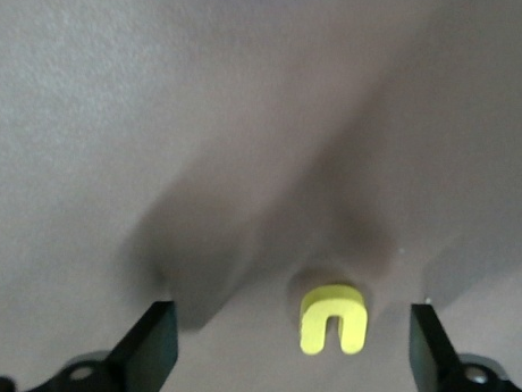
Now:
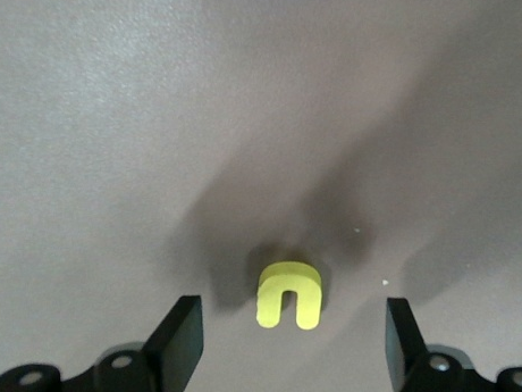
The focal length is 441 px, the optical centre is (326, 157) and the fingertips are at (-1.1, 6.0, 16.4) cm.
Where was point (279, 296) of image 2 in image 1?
[324, 322]
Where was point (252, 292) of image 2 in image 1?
[293, 318]
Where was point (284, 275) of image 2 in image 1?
[328, 300]
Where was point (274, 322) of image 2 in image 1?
[318, 348]
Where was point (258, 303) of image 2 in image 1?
[301, 330]
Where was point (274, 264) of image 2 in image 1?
[315, 288]
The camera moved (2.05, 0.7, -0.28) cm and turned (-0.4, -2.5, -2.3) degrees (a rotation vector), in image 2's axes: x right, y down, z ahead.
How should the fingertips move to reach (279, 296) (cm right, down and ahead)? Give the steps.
Match in image 1: (324, 322)
Lens distortion: small
Without the rotation = (324, 322) rotated by (0.4, 2.5, 2.3) degrees = (337, 319)
Parallax in x = 337 - 279 = 58 px
Pixels from centre = 337 - 326 = 11 px
Depth = (focal length * move right - pixels from centre * move ahead) / parallax = (441 * 2.05 - 11 * (-0.28)) / 58 = (904.05 - (-3.08)) / 58 = 907.13 / 58 = 15.6 cm
Right of the camera = (x - centre x) * depth / focal length = (279 - 326) * 15.6 / 441 = -1.7 cm
Down from the camera = (y - centre y) * depth / focal length = (296 - 157) * 15.6 / 441 = 4.9 cm
Offset = (right, down, depth) - fingertips = (-1.7, 4.9, 15.6) - (-1.1, 6.0, 16.4) = (-0.6, -1.1, -0.8) cm
Would closing now pinch that exact spot? maybe
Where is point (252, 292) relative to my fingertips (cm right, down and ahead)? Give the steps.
Match in image 1: (293, 318)
Lens distortion: small
Without the rotation = (293, 318) rotated by (0.4, 2.5, 2.3) degrees = (306, 313)
Parallax in x = 306 - 252 = 54 px
Pixels from centre = 306 - 326 = -20 px
Depth = (focal length * move right - pixels from centre * move ahead) / parallax = (441 * 2.05 - (-20) * (-0.28)) / 54 = (904.05 - 5.6) / 54 = 898.45 / 54 = 16.6 cm
Right of the camera = (x - centre x) * depth / focal length = (252 - 326) * 16.6 / 441 = -2.8 cm
Down from the camera = (y - centre y) * depth / focal length = (292 - 157) * 16.6 / 441 = 5.1 cm
Offset = (right, down, depth) - fingertips = (-2.8, 5.1, 16.6) - (-1.1, 6.0, 16.4) = (-1.7, -0.9, 0.2) cm
Would closing now pinch that exact spot? yes
